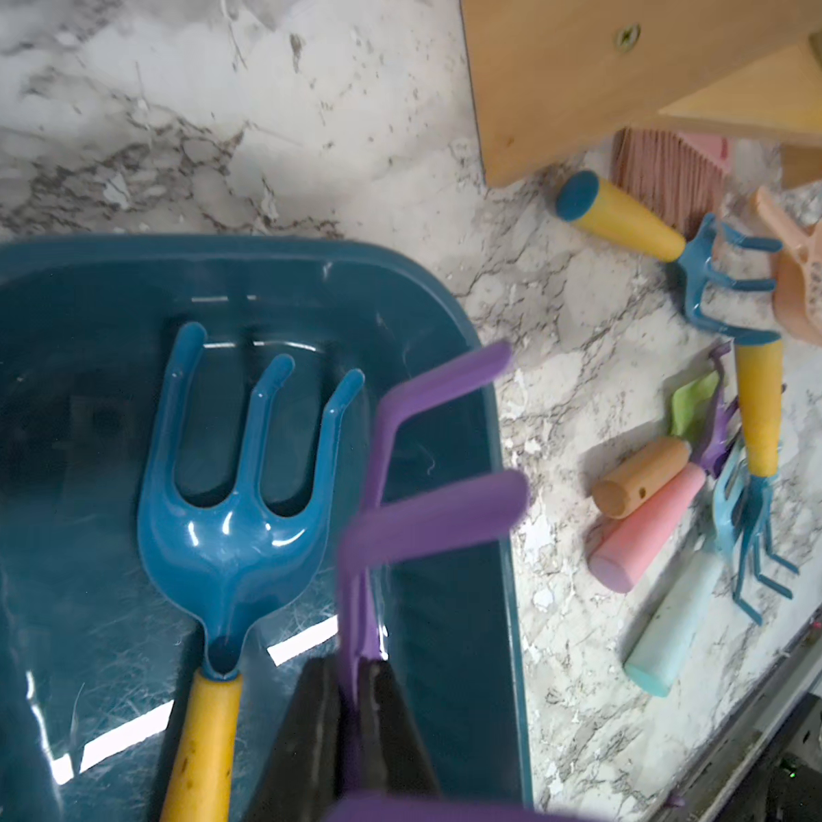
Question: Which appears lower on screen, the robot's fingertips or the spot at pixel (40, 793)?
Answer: In the picture, the spot at pixel (40, 793) appears lower than the robot's fingertips.

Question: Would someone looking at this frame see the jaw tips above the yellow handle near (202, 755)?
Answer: Yes.

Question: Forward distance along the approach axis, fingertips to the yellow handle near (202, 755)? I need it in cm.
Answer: The yellow handle near (202, 755): 2.8 cm.

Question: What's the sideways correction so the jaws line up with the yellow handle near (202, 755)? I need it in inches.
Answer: Best guess: 1.9 in left.

